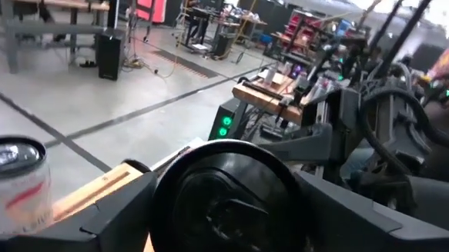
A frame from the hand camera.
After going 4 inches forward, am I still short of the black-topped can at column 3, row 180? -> No
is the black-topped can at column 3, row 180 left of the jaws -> Yes
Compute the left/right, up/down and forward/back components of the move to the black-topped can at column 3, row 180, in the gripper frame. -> 5.9 inches to the left, 1.2 inches down, 2.2 inches forward
